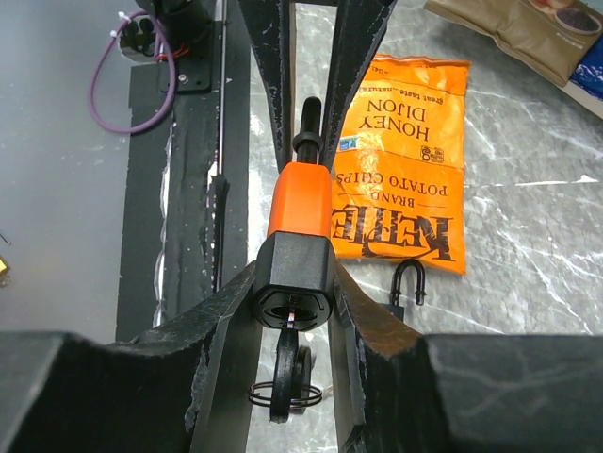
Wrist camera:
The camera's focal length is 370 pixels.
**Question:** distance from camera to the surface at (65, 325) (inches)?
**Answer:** The camera is 17.2 inches from the surface at (65, 325).

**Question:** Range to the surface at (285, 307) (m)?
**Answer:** The depth is 0.104 meters.

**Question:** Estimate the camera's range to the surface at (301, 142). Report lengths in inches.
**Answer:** It's 5.0 inches away.

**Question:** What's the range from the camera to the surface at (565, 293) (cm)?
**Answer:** Somewhere near 41.8 centimeters.

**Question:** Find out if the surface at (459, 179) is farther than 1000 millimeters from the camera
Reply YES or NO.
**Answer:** NO

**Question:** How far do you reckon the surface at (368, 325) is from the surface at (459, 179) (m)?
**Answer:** Looks like 0.407 meters.

